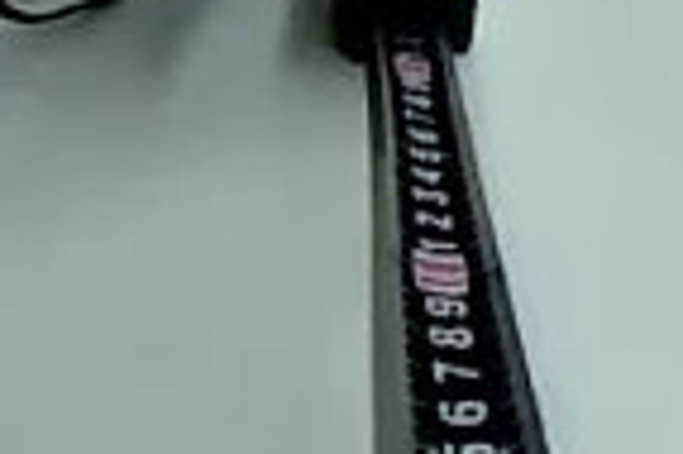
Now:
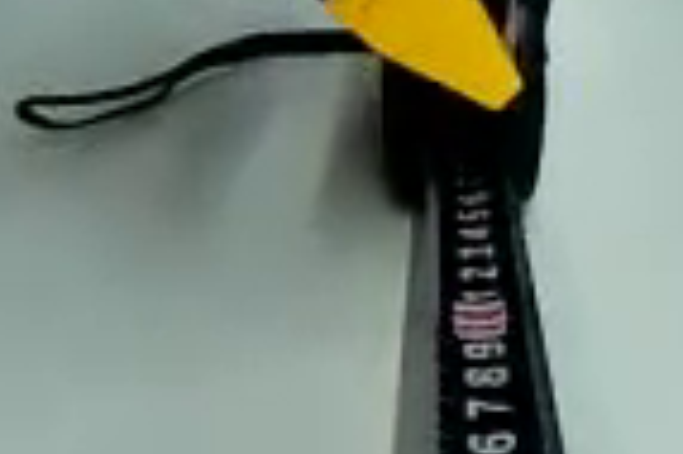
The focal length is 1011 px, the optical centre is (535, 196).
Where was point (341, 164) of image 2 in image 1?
[294, 39]
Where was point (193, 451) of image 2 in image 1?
[188, 243]
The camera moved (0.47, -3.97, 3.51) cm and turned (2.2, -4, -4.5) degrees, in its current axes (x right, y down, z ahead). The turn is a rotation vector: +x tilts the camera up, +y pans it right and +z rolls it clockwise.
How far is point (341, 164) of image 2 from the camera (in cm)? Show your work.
In image 1: (294, 39)
Lens distortion: too large to triangulate
Depth by eye ≈ 30.1 cm
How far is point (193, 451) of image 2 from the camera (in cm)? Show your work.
In image 1: (188, 243)
Lens distortion: too large to triangulate
Depth by eye ≈ 20.0 cm
